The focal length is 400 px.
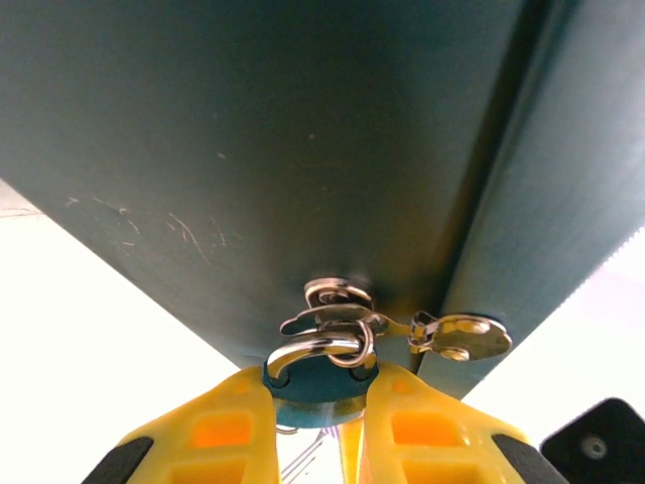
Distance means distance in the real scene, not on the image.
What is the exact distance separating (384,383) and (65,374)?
4.68 inches

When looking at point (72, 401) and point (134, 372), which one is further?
point (134, 372)

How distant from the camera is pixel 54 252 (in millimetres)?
115

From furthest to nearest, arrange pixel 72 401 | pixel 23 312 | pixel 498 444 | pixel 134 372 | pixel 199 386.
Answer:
pixel 199 386
pixel 134 372
pixel 72 401
pixel 23 312
pixel 498 444

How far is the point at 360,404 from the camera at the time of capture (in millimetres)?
73

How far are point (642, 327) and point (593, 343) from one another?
2.62 inches

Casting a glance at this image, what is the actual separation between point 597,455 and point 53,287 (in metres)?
0.205

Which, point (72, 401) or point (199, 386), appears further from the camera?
point (199, 386)

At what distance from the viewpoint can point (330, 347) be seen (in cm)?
7.4

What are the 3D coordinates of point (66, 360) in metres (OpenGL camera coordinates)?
(-0.086, -0.040, -0.135)

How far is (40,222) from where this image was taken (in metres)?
0.108

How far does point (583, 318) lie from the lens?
0.584m

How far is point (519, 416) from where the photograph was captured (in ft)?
1.936

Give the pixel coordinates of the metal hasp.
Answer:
(338, 296)

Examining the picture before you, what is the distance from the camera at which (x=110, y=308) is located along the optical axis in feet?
0.468

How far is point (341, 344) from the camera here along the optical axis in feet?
0.242

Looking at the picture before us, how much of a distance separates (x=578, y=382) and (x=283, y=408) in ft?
2.150

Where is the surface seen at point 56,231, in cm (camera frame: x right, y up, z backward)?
(-7.5, 0.3, -11.3)
